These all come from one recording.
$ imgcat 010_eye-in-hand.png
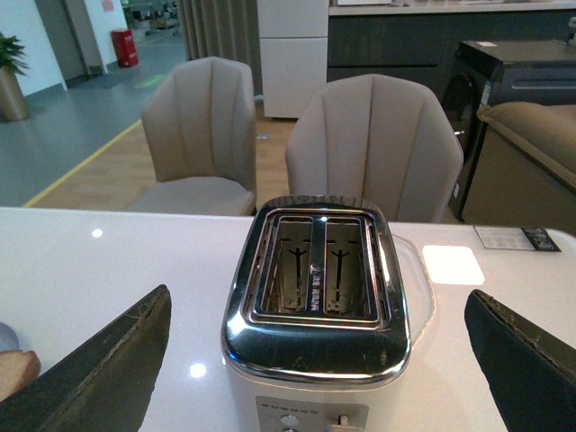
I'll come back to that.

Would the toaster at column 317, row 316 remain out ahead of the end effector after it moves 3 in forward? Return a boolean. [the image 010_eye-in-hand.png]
true
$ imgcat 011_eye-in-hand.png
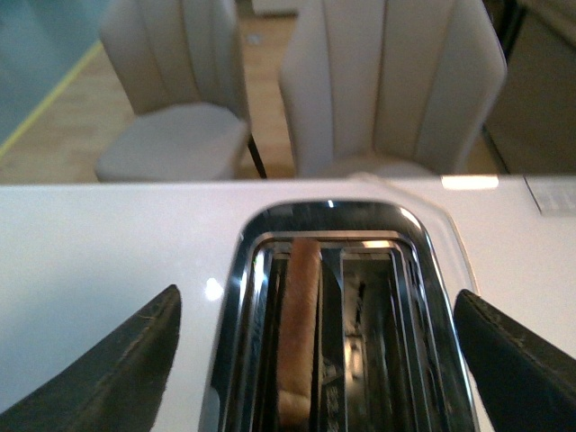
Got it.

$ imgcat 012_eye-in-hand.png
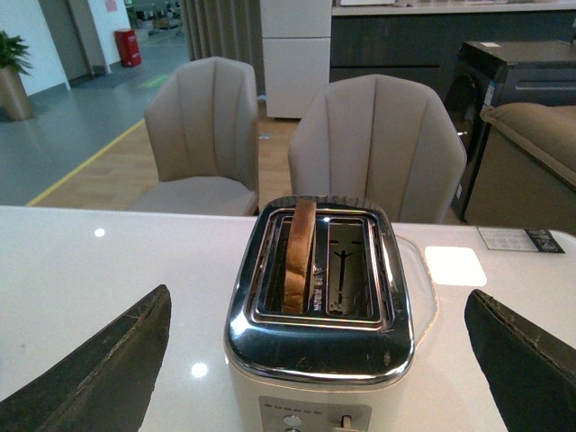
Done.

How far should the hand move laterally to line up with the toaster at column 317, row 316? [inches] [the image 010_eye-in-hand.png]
0.6 in right
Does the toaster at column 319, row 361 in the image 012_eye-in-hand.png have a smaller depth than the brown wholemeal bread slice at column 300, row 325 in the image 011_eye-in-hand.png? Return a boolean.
false
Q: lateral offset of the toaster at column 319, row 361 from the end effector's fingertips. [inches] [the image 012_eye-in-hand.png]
0.6 in right
